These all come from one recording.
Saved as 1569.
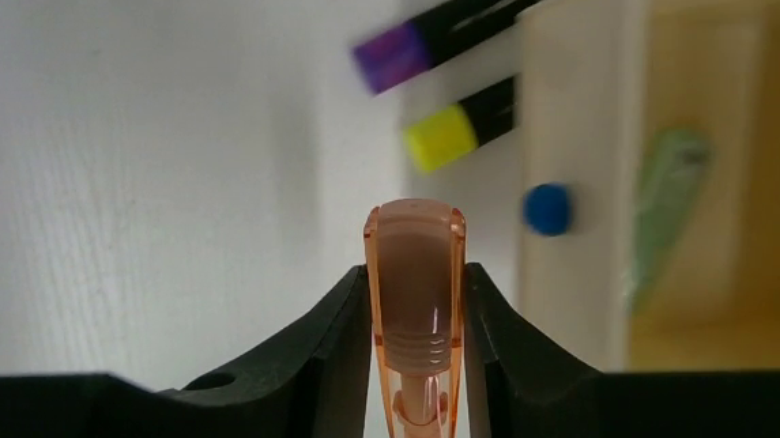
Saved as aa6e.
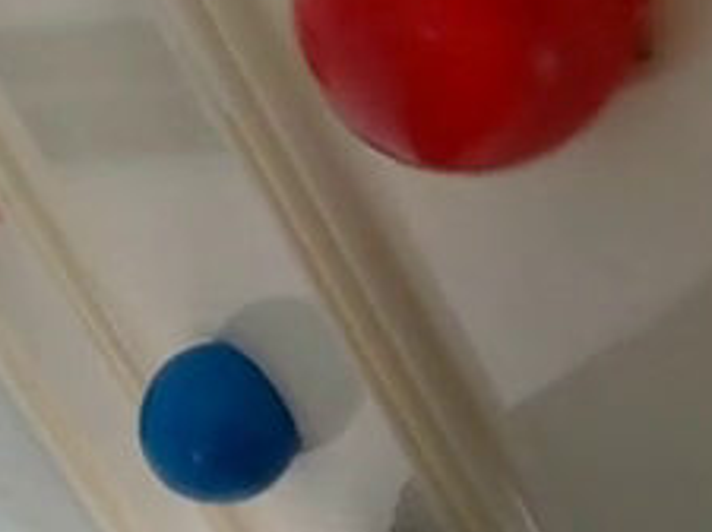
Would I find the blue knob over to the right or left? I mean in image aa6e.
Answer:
left
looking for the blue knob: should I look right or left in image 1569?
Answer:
right
